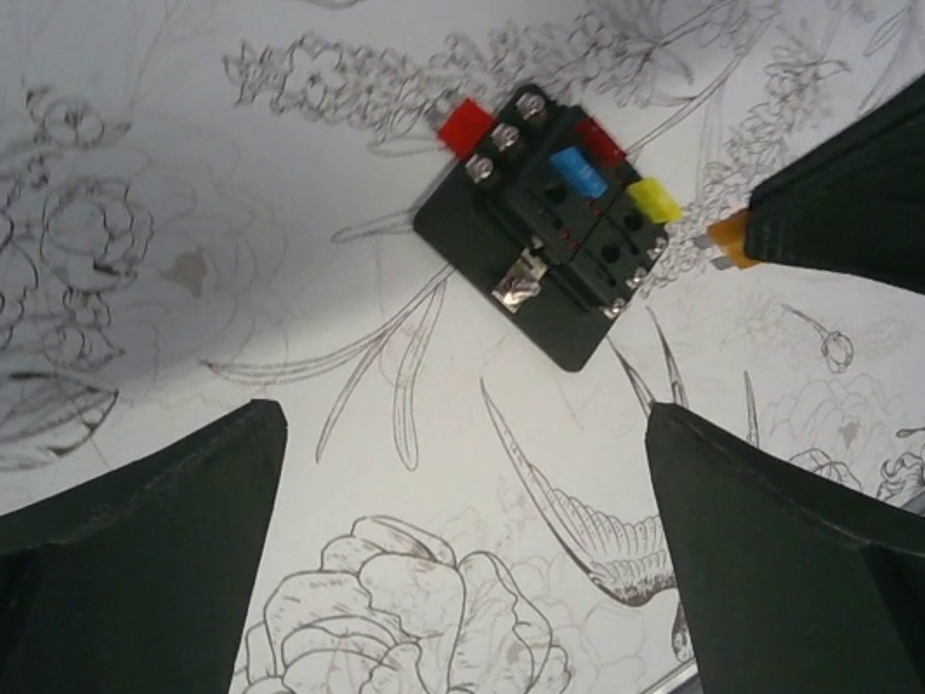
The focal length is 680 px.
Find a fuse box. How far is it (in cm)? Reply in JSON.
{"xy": [552, 226], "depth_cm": 23.1}
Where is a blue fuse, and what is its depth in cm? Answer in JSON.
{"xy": [568, 162], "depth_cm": 22.1}
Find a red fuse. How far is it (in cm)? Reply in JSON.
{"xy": [467, 124], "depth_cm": 23.4}
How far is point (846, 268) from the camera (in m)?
0.172
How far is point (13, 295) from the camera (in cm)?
18.5
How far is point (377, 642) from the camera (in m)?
0.236
